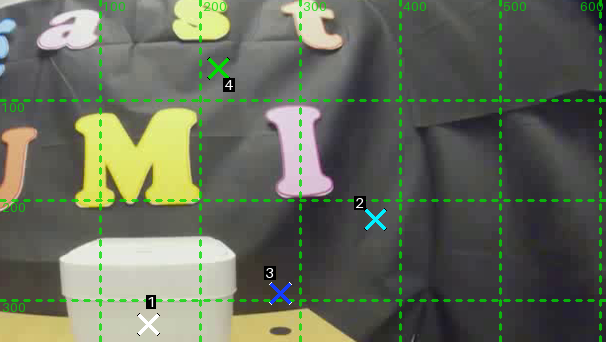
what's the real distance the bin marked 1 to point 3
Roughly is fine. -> About 25 inches.
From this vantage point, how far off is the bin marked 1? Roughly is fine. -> About 10 inches.
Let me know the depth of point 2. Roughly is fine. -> About 38 inches.
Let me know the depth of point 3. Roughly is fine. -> About 34 inches.
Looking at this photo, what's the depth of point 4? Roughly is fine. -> About 36 inches.
